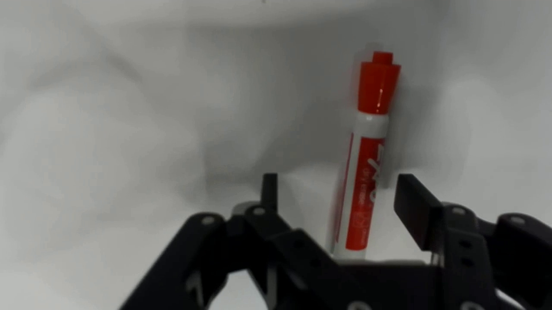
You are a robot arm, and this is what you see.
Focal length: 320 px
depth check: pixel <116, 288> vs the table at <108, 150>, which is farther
pixel <116, 288>
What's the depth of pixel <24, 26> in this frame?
0.137 metres
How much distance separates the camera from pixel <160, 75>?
0.150 metres
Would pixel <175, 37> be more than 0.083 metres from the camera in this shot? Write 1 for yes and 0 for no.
1
